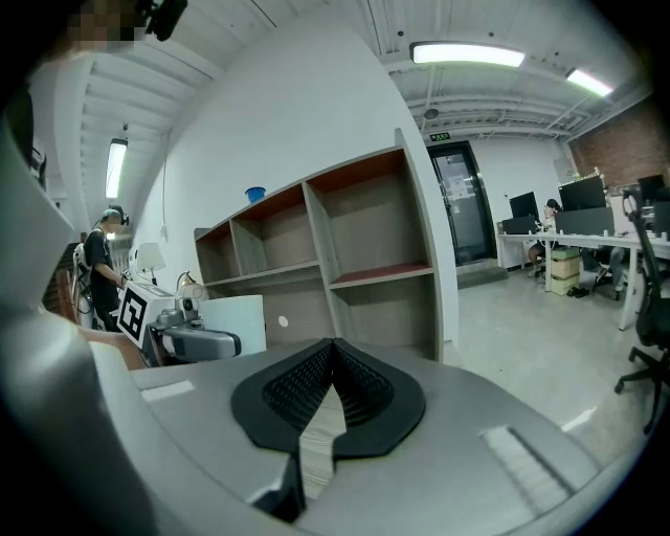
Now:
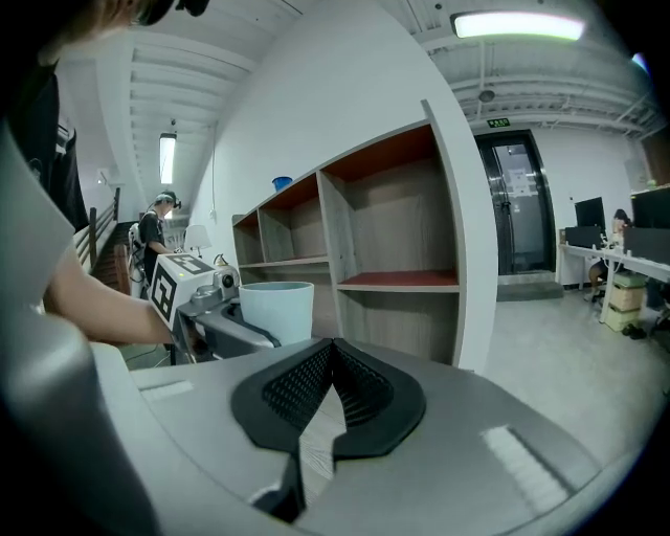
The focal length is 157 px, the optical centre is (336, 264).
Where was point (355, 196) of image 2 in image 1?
[331, 205]
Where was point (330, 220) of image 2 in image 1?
[317, 227]
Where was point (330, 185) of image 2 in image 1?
[313, 196]
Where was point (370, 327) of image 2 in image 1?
[355, 321]
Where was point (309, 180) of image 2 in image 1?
[291, 191]
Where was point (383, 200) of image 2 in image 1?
[358, 208]
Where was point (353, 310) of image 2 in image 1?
[341, 308]
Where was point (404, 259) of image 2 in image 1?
[380, 256]
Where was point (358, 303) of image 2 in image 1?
[344, 300]
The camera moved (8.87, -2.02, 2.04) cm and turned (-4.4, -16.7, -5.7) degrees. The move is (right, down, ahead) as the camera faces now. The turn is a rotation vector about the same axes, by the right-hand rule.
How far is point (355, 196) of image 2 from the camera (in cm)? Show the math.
In image 1: (331, 205)
Lens distortion: small
Without the rotation = (331, 205) rotated by (4.4, 16.7, 5.7) degrees = (385, 190)
Shift in x = 385 - 355 = 30 px
Pixels from centre = 385 - 336 = 49 px
Depth = (focal length * move right - pixels from centre * move ahead) / shift = (157 * 8.87 - 49 * 2.04) / 30 = (1392.59 - 99.96) / 30 = 1292.63 / 30 = 43.1 cm
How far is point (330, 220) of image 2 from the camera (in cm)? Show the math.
In image 1: (317, 227)
Lens distortion: small
Without the rotation = (317, 227) rotated by (4.4, 16.7, 5.7) degrees = (368, 214)
Shift in x = 368 - 330 = 38 px
Pixels from centre = 368 - 336 = 32 px
Depth = (focal length * move right - pixels from centre * move ahead) / shift = (157 * 8.87 - 32 * 2.04) / 38 = (1392.59 - 65.28) / 38 = 1327.31 / 38 = 34.9 cm
